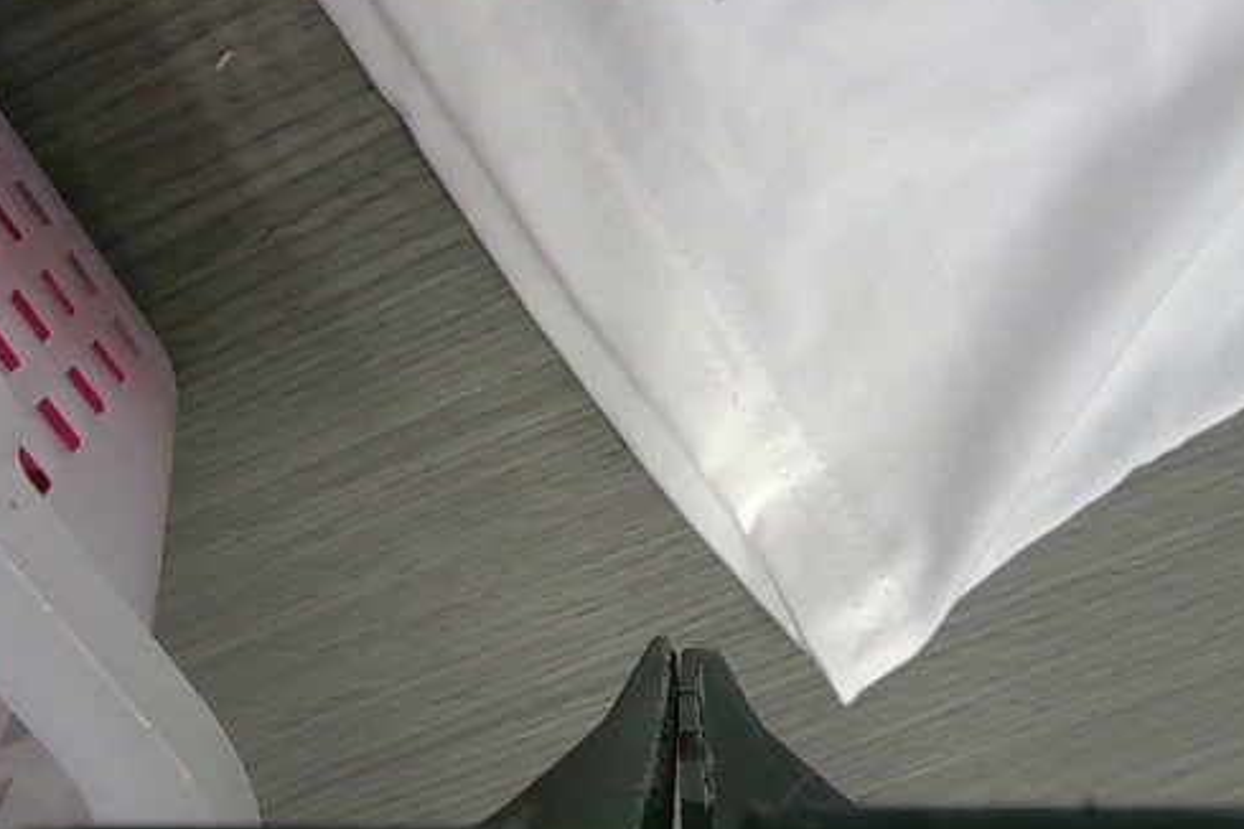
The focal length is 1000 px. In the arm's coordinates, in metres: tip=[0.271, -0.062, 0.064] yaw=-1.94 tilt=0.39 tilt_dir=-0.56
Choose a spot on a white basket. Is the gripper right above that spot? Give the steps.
White basket: pixel (29, 369)
Spot straight below the gripper: (666, 508)
Error right in the image ≈ -0.075 m
Error up in the image ≈ 0.049 m
Image right, in the arm's axes = (cos(yaw), sin(yaw)) = (cos(-1.94), sin(-1.94)) = (-0.361, -0.933)
Image up, in the arm's axes = (-sin(yaw), cos(yaw)) = (0.933, -0.361)
Move = error right × image right + error up × image up = -0.075 × (-0.361, -0.933) + 0.049 × (0.933, -0.361) = (0.073, 0.052) m
New position = tip + move = (0.271, -0.062) + (0.073, 0.052) = (0.344, -0.010) m
Length of the move = √(0.073² + 0.052²) = 0.090 m
Lined up (within 0.02 m)? 0.090 ≥ 0.02, so no
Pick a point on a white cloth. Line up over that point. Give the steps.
White cloth: pixel (904, 227)
Spot straight below the gripper: (666, 508)
Error right in the image ≈ 0.042 m
Error up in the image ≈ 0.053 m
Image right, in the arm's axes = (cos(yaw), sin(yaw)) = (cos(-1.94), sin(-1.94)) = (-0.361, -0.933)
Image up, in the arm's axes = (-sin(yaw), cos(yaw)) = (0.933, -0.361)
Move = error right × image right + error up × image up = 0.042 × (-0.361, -0.933) + 0.053 × (0.933, -0.361) = (0.034, -0.058) m
New position = tip + move = (0.271, -0.062) + (0.034, -0.058) = (0.305, -0.120) m
Length of the move = √(0.034² + (-0.058)²) = 0.067 m
Already lined up (within 0.02 m)? 0.067 ≥ 0.02, so no
